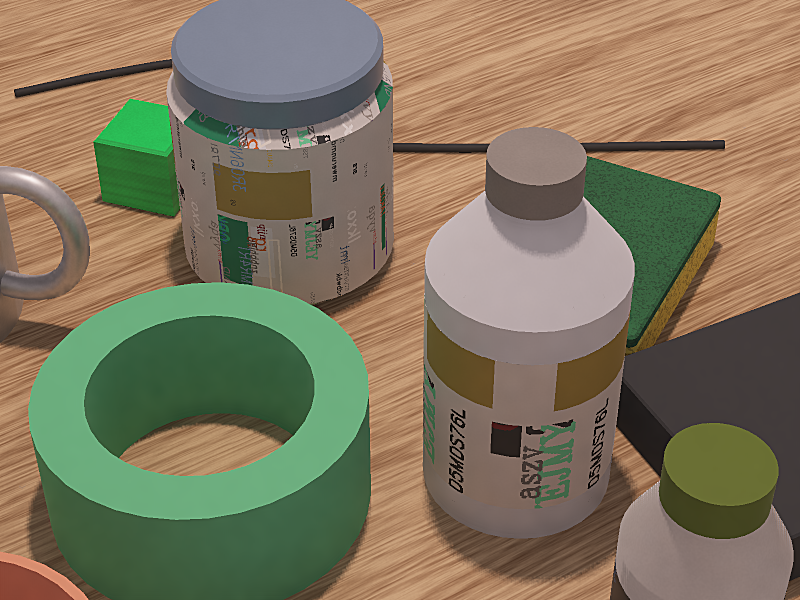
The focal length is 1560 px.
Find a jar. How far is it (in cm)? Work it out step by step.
Location: (283, 145)
Opposite edges: (174, 153), (392, 151)
Span in the image = √((392 - 174)² + (153 - 151)²) = 218 px
Real span ≈ 8.3 cm
Distance = focal length · real span / span in the image = 1560 · 8.3 / 218 = 59.4 cm
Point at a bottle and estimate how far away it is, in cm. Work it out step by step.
Location: (524, 344)
Opposite edges: (424, 329), (626, 336)
Span in the image = √((626 - 424)² + (336 - 329)²) = 202 px
Real span ≈ 6.4 cm
Distance = focal length · real span / span in the image = 1560 · 6.4 / 202 = 49.4 cm
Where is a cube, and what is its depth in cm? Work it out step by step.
Location: (138, 159)
Opposite edges: (127, 101), (140, 209)
Span in the image = √((140 - 127)² + (209 - 101)²) = 109 px
Real span ≈ 4.7 cm
Distance = focal length · real span / span in the image = 1560 · 4.7 / 109 = 67.3 cm
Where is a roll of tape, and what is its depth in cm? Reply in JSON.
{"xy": [186, 374], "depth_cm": 56.2}
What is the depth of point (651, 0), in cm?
80.4
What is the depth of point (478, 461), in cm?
51.2
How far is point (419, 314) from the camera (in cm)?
61.9
